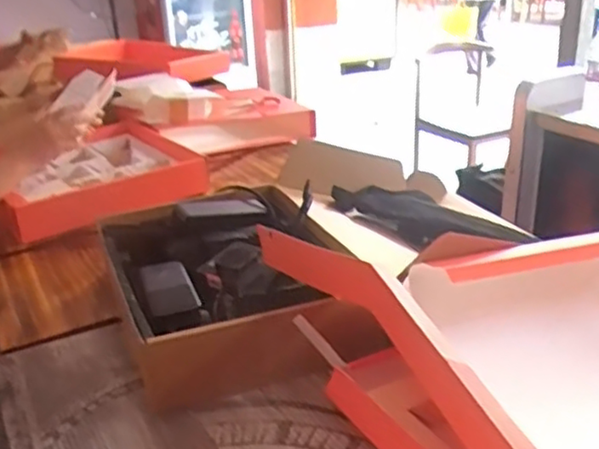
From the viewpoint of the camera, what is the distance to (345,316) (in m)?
0.710

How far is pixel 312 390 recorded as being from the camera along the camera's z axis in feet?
2.256

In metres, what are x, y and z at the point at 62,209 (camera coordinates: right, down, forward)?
(-0.394, -0.025, 1.135)

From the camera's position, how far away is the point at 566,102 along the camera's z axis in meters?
1.369

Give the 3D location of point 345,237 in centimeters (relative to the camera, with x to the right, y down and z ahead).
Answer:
(6.1, 1.7, 88.6)

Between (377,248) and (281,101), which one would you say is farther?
(281,101)

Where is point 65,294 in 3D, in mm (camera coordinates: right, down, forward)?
(-313, 94, 912)

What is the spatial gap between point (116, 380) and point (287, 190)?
0.377m

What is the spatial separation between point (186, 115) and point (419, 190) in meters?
0.610

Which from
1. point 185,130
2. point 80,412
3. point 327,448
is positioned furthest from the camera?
point 185,130

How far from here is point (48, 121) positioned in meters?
1.162

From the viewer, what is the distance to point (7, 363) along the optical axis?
773 millimetres

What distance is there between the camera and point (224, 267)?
0.804m

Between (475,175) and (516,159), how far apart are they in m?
0.199

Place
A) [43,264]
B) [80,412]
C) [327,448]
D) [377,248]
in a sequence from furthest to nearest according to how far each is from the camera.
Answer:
1. [43,264]
2. [377,248]
3. [80,412]
4. [327,448]

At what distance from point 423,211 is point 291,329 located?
0.367 meters

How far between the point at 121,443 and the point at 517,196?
1084 mm

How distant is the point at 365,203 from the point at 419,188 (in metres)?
0.186

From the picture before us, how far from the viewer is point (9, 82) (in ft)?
6.820

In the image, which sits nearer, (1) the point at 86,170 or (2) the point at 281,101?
(1) the point at 86,170

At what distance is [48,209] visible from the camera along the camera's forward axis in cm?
111.9

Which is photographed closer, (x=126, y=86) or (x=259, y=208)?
(x=259, y=208)

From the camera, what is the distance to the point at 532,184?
1.461 metres
